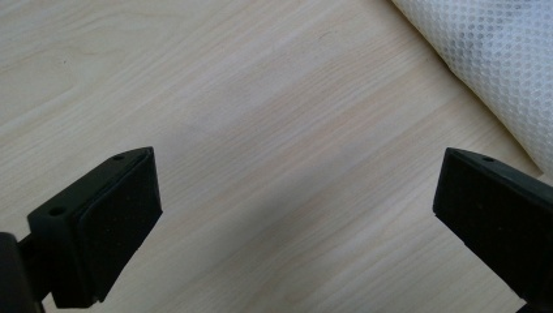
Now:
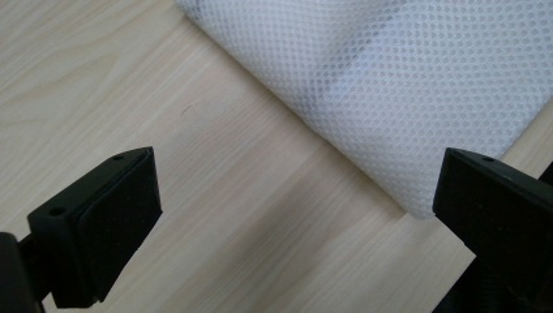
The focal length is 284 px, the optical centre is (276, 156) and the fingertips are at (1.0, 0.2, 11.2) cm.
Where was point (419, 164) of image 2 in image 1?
out of view
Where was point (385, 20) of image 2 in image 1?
out of view
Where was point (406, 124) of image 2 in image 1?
out of view
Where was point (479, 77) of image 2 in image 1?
out of view
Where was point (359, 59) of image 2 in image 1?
[532, 8]
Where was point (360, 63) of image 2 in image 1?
[532, 13]
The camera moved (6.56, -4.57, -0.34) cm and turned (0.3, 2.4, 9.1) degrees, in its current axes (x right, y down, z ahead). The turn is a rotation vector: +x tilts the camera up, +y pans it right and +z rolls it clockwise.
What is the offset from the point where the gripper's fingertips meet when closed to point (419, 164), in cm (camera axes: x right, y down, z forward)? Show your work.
In image 1: out of view, so can't triangulate
Estimated depth: about 15.1 cm
Right of the camera = (x - centre x) * depth / focal length = (419 - 276) * 15.1 / 284 = 7.6 cm
Down from the camera = (y - centre y) * depth / focal length = (164 - 156) * 15.1 / 284 = 0.4 cm
Offset = (right, down, depth) - fingertips = (7.6, 0.4, 15.1) - (1.0, 0.2, 11.2) = (6.6, 0.2, 3.9) cm
If I closed now, would that point be between the fingertips? no
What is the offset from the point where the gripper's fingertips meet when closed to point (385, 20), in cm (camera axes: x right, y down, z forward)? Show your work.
In image 1: out of view, so can't triangulate
Estimated depth: about 16.4 cm
Right of the camera = (x - centre x) * depth / focal length = (385 - 276) * 16.4 / 284 = 6.3 cm
Down from the camera = (y - centre y) * depth / focal length = (20 - 156) * 16.4 / 284 = -7.9 cm
Offset = (right, down, depth) - fingertips = (6.3, -7.9, 16.4) - (1.0, 0.2, 11.2) = (5.3, -8.1, 5.2) cm
If I closed now, would that point be between the fingertips? no
